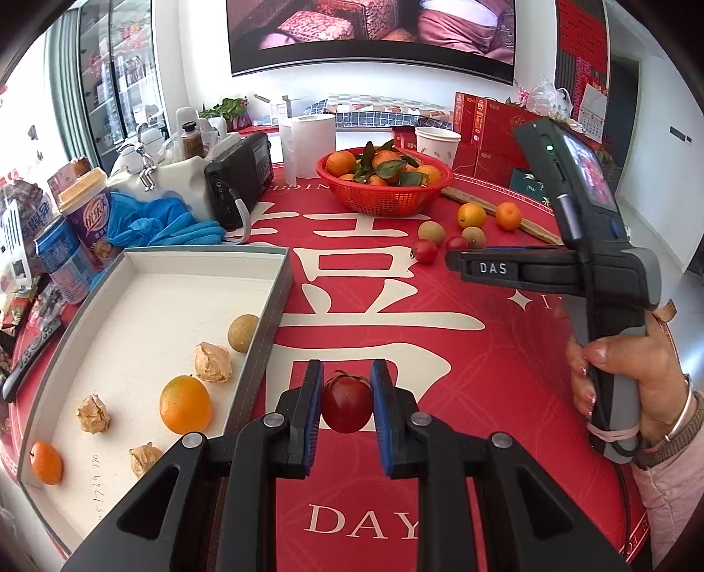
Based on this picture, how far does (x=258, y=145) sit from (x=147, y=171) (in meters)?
0.155

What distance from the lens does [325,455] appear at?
0.134m

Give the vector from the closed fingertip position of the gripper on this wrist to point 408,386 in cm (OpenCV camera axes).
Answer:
(4.0, 1.9, 3.1)

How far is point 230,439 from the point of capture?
2.83 inches

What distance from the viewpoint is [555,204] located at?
0.099 metres

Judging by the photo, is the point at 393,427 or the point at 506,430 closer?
the point at 393,427

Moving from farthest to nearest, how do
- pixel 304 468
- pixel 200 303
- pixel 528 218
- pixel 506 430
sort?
pixel 528 218 > pixel 200 303 > pixel 506 430 > pixel 304 468

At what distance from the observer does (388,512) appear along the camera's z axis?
0.357 feet

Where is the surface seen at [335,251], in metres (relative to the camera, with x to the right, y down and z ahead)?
(-0.009, -0.047, 0.256)

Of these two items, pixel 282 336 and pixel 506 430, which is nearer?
pixel 506 430

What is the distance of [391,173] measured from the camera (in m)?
0.263

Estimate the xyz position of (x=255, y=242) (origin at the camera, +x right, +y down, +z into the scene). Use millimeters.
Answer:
(-96, -62, 274)

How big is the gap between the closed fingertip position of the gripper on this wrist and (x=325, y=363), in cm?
4.7

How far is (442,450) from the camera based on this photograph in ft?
0.201

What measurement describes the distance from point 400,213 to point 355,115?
1.290 meters

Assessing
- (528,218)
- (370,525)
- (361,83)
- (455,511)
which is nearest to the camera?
(455,511)

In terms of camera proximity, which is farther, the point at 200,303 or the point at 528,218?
the point at 528,218

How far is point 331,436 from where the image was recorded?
5.55 inches

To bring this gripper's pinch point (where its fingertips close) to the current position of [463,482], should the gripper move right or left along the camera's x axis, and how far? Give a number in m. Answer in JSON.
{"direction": "right", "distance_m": 0.028}

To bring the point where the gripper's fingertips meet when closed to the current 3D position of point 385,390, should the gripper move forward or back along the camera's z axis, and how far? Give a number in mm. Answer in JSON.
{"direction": "back", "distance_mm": 39}

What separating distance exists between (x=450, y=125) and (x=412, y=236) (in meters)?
1.434

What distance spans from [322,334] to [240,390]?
76 mm

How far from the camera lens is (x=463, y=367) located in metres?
0.168

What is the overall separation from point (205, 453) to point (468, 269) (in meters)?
0.163

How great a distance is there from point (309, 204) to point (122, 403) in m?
0.299

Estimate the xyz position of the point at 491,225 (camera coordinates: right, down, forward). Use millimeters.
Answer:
(182, -93, 291)

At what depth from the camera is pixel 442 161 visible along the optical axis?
1.106 feet
